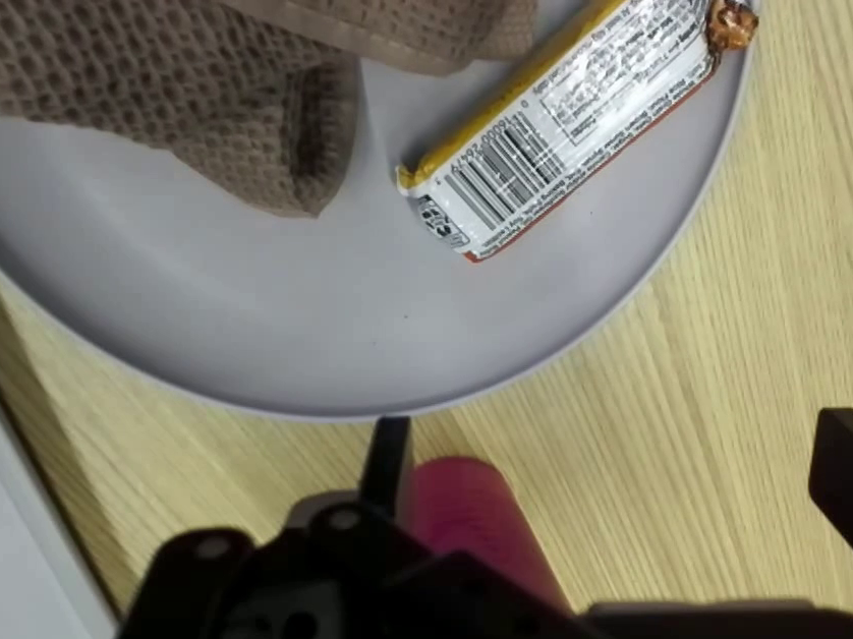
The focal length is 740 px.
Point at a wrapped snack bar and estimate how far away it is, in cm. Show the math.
Pixel: (569, 122)
Edge pixels: (530, 60), (613, 159)
Apparent size = √((613 − 530)² + (159 − 60)²) = 129 px
Physical size ≈ 4.1 cm
Depth = focal length × physical size ÷ apparent size = 740 × 4.1 ÷ 129 = 23.5 cm
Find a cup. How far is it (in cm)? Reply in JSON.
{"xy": [477, 519], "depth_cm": 29.0}
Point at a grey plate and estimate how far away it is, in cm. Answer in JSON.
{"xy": [425, 336], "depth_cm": 29.1}
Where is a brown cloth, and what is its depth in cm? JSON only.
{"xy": [243, 111], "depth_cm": 21.2}
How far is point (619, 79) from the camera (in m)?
0.228
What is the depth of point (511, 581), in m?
0.091
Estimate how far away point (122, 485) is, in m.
0.307
